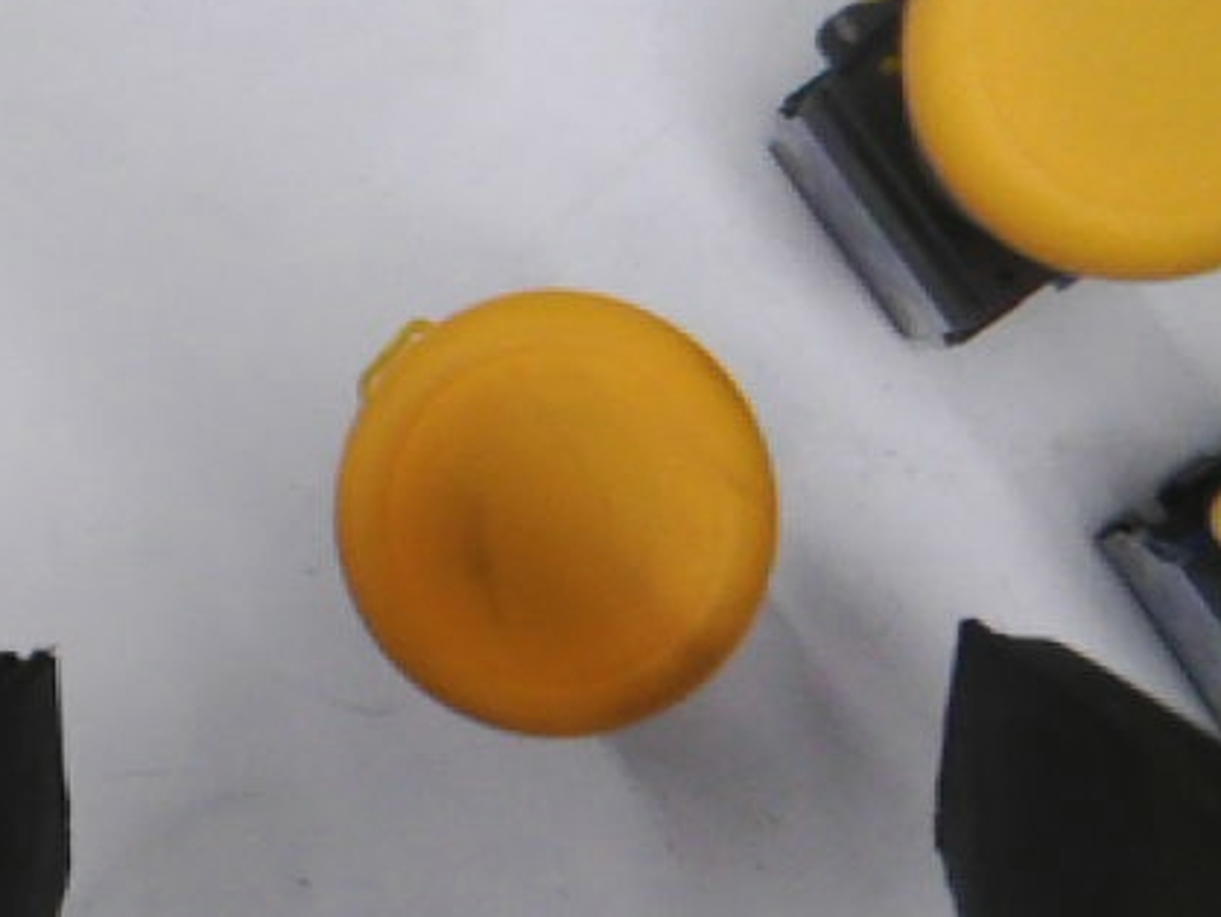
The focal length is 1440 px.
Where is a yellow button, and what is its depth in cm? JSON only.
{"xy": [553, 480], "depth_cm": 12.3}
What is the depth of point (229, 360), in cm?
20.0
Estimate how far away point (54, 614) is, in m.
0.20
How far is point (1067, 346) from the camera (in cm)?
19.6
